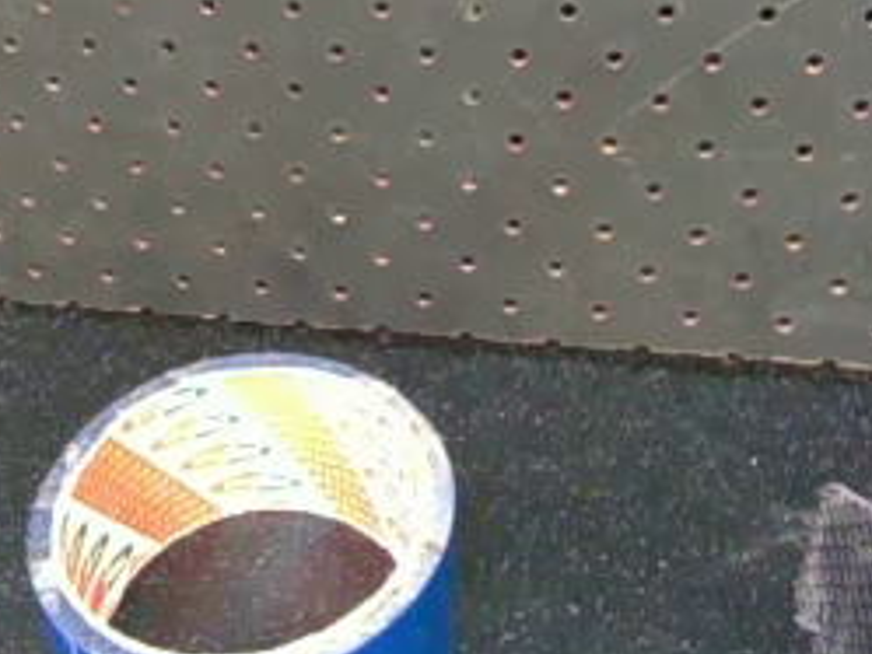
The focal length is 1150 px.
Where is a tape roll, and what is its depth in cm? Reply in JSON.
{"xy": [267, 442], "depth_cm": 28.3}
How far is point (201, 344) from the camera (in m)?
0.362
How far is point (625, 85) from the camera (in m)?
0.312
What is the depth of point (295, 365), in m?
0.270
